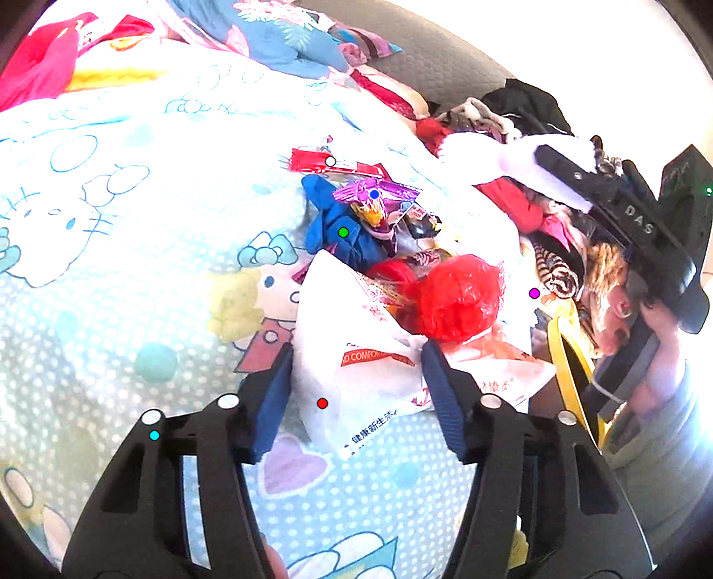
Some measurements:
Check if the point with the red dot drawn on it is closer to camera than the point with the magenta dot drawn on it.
yes
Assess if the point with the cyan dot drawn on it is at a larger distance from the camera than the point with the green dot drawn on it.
no
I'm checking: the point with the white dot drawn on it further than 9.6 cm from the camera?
yes
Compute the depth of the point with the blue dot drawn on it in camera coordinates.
approximately 16.9 cm
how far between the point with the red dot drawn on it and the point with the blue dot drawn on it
approximately 12.7 cm
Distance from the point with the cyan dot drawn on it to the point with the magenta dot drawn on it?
approximately 105.6 cm
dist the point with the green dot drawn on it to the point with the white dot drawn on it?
approximately 9.7 cm
